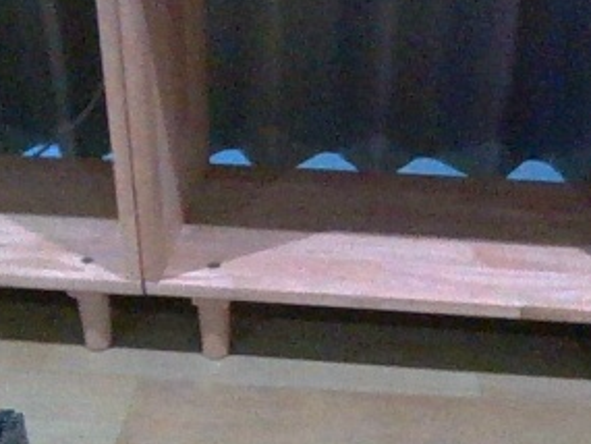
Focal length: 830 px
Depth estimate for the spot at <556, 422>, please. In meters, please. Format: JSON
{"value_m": 0.847}

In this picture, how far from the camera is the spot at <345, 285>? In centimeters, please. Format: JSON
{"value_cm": 88.1}

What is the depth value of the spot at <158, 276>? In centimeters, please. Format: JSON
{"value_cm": 89.3}

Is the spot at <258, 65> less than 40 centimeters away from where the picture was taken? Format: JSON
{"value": false}

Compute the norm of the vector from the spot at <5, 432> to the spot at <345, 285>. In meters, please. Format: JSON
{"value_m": 0.792}

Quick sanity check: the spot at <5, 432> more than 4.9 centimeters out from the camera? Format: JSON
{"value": true}

